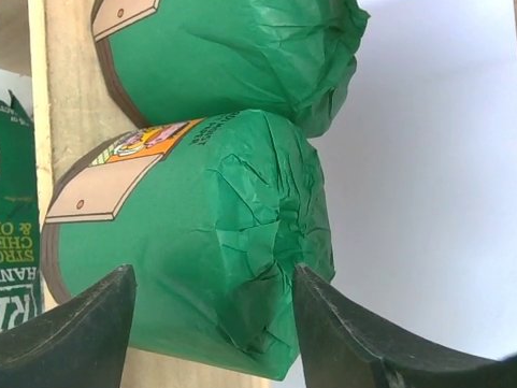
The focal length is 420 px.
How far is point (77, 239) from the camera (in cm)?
18.8
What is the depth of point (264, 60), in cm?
19.0
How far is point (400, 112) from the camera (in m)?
0.402
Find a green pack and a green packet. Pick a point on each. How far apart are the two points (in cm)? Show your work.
Green pack: at (202, 37), depth: about 20.0 cm
Green packet: at (210, 204), depth: about 15.0 cm
Difference in the image plane: about 8.1 cm
Depth difference = 20.0 - 15.0 = 5.0 cm
Straight-line distance = sqrt(difference in the image plane^2 + depth difference^2) = sqrt(8.1^2 + 5.0^2) = 9.5 cm
